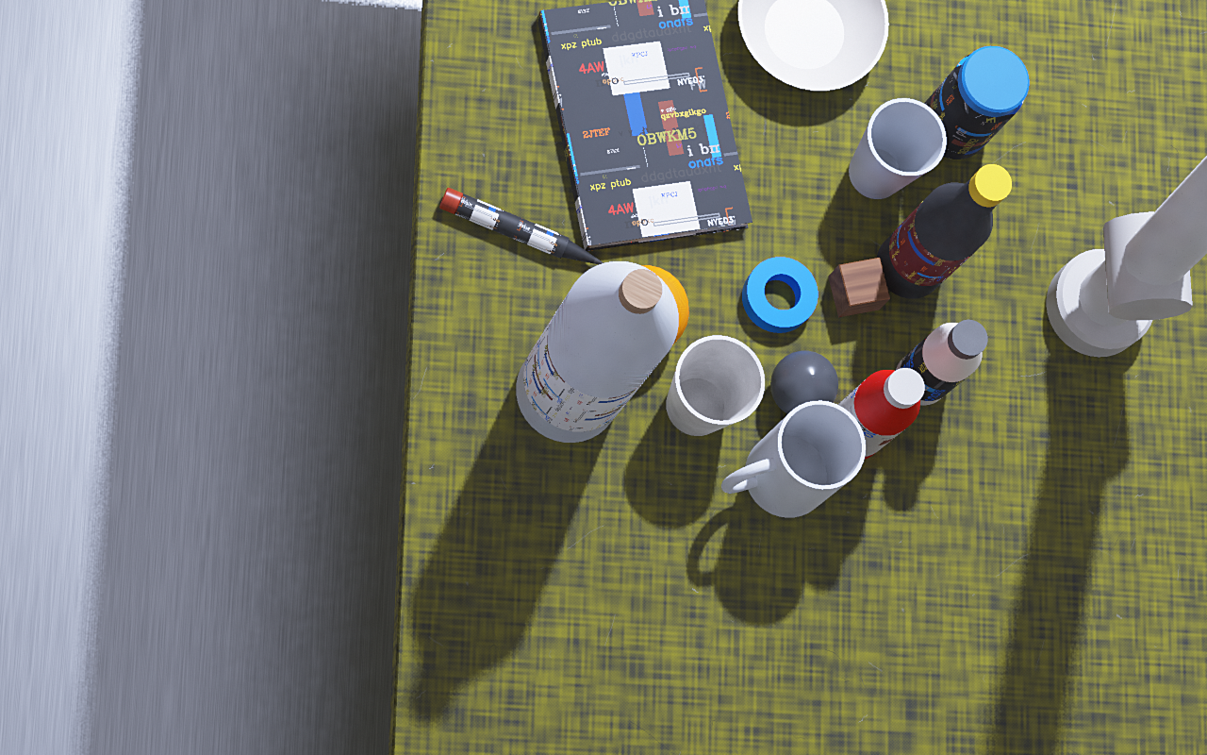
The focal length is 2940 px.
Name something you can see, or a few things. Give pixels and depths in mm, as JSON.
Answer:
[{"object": "block", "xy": [859, 287], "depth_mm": 2480}, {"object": "marker", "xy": [514, 226], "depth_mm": 2455}]

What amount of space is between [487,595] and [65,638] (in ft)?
2.488

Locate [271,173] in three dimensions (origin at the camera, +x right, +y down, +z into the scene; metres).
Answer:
(-0.357, -0.219, 3.156)

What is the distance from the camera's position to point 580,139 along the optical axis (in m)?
2.487

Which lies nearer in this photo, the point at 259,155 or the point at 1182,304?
the point at 1182,304

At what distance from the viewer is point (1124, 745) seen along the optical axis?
96.96 inches

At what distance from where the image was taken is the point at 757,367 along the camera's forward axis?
2.391m

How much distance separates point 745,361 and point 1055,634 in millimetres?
357

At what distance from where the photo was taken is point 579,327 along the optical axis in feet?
7.236

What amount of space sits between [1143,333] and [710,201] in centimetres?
39.0

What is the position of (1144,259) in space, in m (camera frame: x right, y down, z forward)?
(0.434, -0.095, 2.364)

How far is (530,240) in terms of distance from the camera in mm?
2458

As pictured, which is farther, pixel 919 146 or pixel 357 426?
pixel 357 426

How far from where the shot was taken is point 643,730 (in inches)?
94.06

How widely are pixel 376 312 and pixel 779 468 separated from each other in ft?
2.887

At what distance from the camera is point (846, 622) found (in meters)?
2.444

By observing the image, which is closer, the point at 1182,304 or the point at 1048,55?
the point at 1182,304

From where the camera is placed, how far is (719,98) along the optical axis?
2520mm
